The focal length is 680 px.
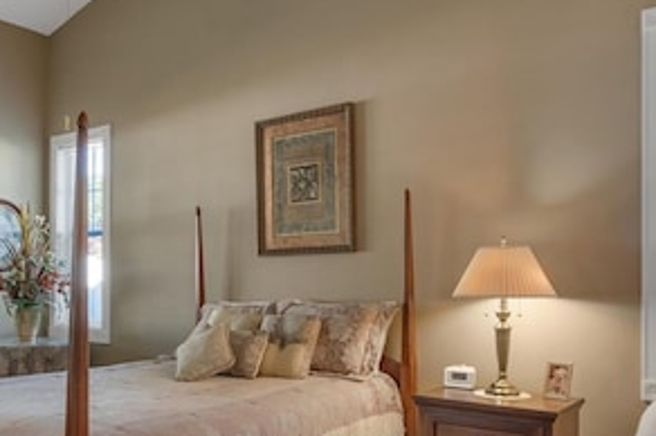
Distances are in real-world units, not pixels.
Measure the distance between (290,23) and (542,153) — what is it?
75.6 inches

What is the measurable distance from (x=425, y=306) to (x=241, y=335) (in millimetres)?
1073

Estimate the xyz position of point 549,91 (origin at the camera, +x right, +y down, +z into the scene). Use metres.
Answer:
(1.10, -0.63, 3.57)

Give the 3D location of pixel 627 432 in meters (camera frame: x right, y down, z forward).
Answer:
(1.41, 1.02, 3.26)

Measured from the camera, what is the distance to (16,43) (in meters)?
5.83

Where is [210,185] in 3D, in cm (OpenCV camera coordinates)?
(-86, -23, 492)

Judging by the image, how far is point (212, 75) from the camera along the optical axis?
4.95 m

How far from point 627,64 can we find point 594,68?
0.15 metres

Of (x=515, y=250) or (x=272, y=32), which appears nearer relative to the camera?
(x=515, y=250)

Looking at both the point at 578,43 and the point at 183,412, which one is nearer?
the point at 183,412

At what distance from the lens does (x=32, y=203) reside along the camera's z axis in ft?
19.3

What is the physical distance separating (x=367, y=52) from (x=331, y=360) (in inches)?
73.7

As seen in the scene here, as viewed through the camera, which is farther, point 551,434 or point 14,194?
point 14,194

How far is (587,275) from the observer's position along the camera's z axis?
339cm

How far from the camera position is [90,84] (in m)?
5.73

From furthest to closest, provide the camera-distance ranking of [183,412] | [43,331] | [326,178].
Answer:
[43,331], [326,178], [183,412]

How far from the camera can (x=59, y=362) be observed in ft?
15.9

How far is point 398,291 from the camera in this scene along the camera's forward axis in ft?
13.2

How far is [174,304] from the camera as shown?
16.5 feet

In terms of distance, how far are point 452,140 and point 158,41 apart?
262 centimetres

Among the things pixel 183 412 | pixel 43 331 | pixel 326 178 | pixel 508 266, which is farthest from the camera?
pixel 43 331

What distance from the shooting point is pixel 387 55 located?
4163 millimetres

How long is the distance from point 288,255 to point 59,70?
3007 millimetres
